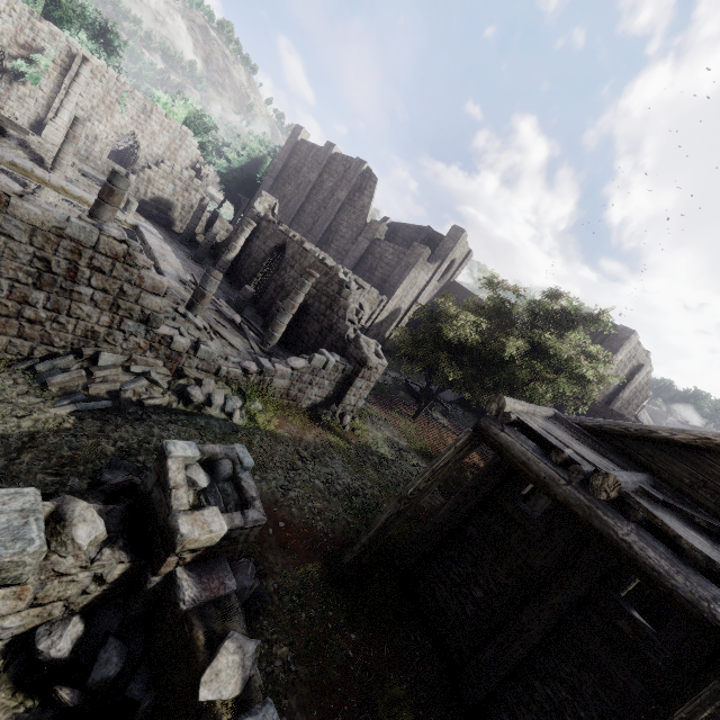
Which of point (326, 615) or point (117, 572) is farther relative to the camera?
point (326, 615)

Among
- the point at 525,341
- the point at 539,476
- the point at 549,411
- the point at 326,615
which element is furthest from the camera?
the point at 525,341

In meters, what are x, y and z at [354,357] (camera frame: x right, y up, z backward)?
(-0.21, 0.12, -15.09)

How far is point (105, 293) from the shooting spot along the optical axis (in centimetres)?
836

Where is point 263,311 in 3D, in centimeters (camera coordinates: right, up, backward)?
(-543, 276, -2033)

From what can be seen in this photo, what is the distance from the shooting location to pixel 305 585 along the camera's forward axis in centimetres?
737

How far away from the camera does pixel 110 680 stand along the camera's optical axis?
421 centimetres

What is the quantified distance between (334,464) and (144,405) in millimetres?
6035

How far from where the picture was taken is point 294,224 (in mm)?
36656

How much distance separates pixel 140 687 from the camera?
4.34 m

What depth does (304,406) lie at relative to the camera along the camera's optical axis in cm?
1443

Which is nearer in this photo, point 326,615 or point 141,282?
point 326,615

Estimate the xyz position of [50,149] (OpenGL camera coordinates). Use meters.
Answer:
(-17.66, 12.02, -20.52)

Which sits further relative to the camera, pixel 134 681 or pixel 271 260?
pixel 271 260

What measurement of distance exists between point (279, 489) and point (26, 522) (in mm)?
6184

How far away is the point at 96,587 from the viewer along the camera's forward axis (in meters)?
4.33

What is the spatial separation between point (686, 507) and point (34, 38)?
4033 centimetres

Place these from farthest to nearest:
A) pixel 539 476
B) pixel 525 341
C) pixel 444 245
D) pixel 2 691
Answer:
pixel 444 245, pixel 525 341, pixel 539 476, pixel 2 691

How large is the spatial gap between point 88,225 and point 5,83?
29324mm

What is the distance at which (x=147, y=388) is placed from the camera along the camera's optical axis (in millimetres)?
9352

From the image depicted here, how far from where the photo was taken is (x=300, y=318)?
60.0ft

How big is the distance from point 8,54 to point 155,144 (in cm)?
915

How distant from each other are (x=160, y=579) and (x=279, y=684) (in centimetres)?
280
